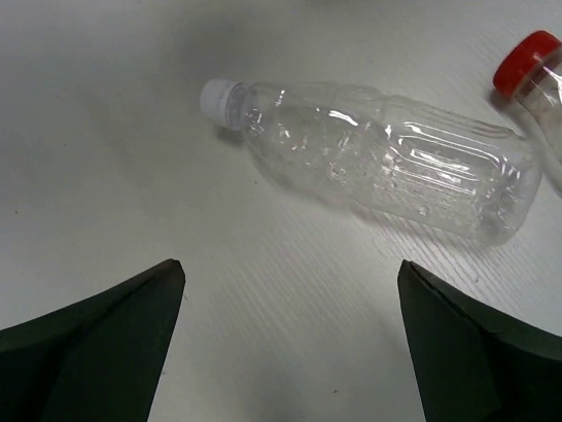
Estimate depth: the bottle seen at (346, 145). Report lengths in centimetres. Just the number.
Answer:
28
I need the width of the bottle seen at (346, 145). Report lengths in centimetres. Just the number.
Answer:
8
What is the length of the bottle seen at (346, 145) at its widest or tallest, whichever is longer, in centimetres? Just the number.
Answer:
22
